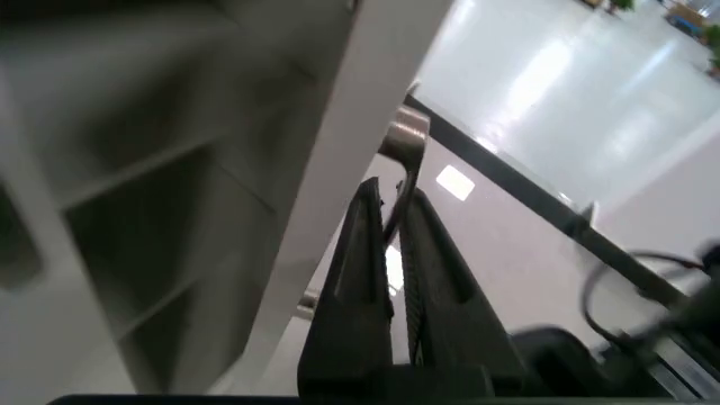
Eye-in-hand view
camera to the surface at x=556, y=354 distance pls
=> 28.0 cm
